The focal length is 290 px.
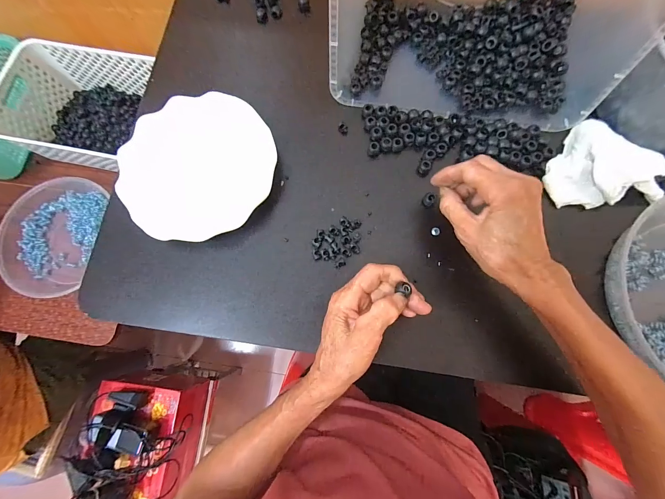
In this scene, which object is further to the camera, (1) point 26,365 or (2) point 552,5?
(1) point 26,365

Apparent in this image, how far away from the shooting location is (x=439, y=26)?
37.7 centimetres

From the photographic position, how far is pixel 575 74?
34.2 cm

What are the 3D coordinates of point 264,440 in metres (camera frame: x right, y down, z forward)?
(-0.067, 0.187, 0.284)

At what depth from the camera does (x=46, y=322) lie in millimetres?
557

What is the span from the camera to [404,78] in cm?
37.9

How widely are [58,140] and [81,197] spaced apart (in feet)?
0.430

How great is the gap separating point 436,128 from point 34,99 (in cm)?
75.6

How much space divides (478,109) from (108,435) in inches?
35.72

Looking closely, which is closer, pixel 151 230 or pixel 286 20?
pixel 151 230

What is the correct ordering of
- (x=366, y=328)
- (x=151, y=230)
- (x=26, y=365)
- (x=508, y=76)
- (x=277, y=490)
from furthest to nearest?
(x=26, y=365) > (x=508, y=76) > (x=151, y=230) > (x=277, y=490) > (x=366, y=328)

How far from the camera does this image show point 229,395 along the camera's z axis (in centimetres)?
103.2

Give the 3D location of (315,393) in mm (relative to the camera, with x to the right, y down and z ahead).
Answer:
(-16, 131, 263)

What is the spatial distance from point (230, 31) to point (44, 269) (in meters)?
0.569

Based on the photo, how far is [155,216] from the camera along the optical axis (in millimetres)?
325

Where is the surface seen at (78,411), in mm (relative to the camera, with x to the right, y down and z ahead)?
(-691, 441, 789)

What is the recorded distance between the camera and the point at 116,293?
32.9 centimetres

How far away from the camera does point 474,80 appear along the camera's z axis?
1.176 ft

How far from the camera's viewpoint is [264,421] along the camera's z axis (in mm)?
291

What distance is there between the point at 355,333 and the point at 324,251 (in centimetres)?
11.0

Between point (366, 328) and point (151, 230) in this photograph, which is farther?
point (151, 230)

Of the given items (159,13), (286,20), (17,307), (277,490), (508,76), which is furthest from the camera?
(17,307)

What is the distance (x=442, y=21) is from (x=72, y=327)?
2.647ft
